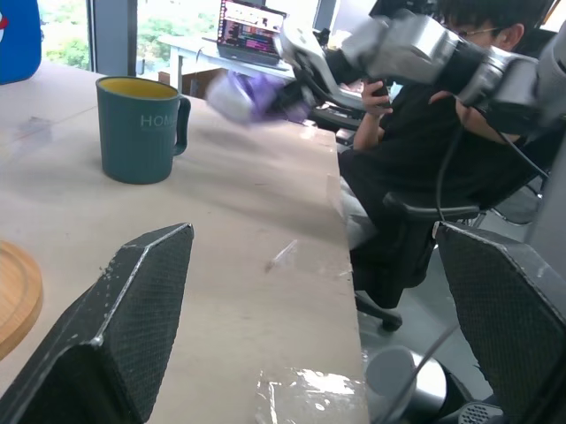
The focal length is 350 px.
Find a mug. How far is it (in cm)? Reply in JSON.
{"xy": [140, 129], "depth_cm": 33.4}
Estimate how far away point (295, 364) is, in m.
0.22
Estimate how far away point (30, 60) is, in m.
0.53
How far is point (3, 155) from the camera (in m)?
0.35
